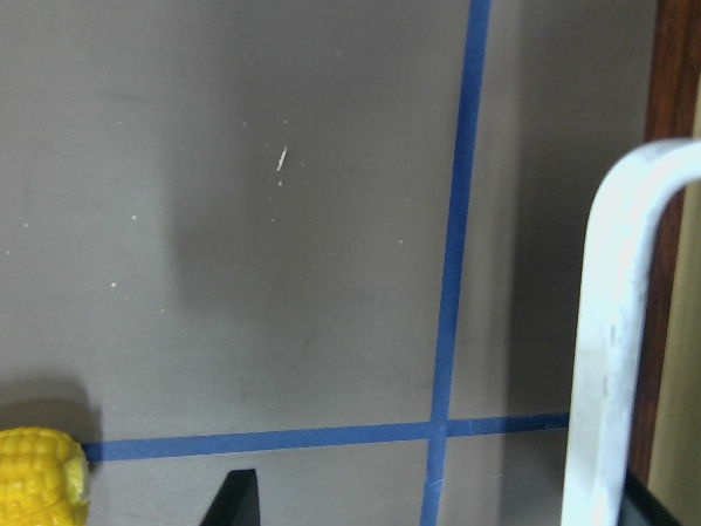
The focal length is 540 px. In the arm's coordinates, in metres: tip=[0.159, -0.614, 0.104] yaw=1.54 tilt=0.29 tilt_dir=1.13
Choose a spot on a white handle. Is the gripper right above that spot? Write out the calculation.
White handle: pixel (610, 352)
Going straight down, the gripper lands at: (346, 354)
Error right in the image ≈ 0.044 m
Error up in the image ≈ 0.042 m
Image right, in the arm's axes = (cos(yaw), sin(yaw)) = (cos(1.54), sin(1.54)) = (0.031, 1.000)
Image up, in the arm's axes = (-sin(yaw), cos(yaw)) = (-1.000, 0.031)
Move = error right × image right + error up × image up = 0.044 × (0.031, 1.000) + 0.042 × (-1.000, 0.031) = (-0.041, 0.045) m
Goal = tip + move = (0.159, -0.614) + (-0.041, 0.045) = (0.118, -0.569) m
Length of the move = √((-0.041)² + 0.045²) = 0.061 m
Lined up (within 0.02 m)? 0.061 ≥ 0.02, so no
